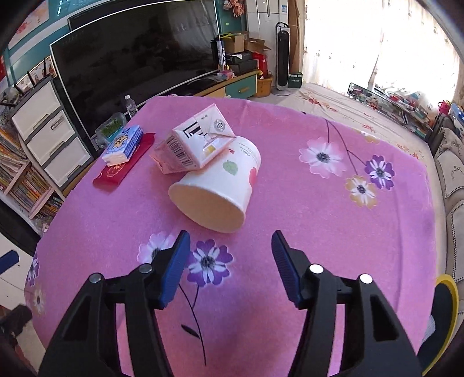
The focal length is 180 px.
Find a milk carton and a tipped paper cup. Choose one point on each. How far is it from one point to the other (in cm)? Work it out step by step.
Milk carton: at (192, 144), depth ≈ 13.3 cm
Tipped paper cup: at (216, 188), depth ≈ 13.4 cm
Gap in the image plane ≈ 3.9 cm
Depth gap = 13.4 - 13.3 = 0.1 cm
Distance = √(gap in the image plane² + depth gap²) = √(3.9² + 0.1²) = 3.9 cm
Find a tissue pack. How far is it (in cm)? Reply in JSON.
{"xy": [123, 144], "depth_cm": 24.4}
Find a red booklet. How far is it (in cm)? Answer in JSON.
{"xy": [121, 168], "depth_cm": 25.0}
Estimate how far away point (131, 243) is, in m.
0.175
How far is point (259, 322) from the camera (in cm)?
12.1
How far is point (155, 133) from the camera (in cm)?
28.4
